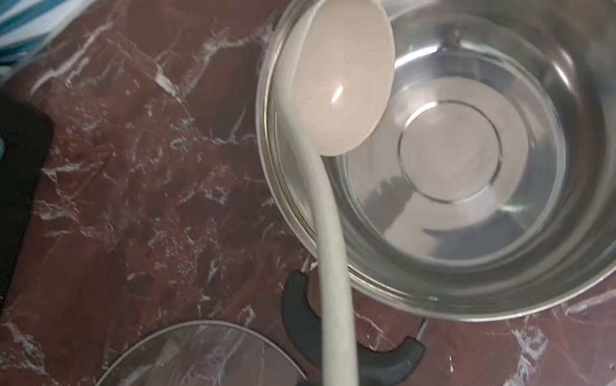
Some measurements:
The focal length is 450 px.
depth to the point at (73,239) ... 47 centimetres.
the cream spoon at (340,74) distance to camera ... 25 centimetres.
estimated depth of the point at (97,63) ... 51 centimetres.
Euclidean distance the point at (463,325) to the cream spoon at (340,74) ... 21 centimetres.
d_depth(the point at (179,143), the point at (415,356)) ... 21 centimetres.
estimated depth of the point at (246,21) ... 47 centimetres.
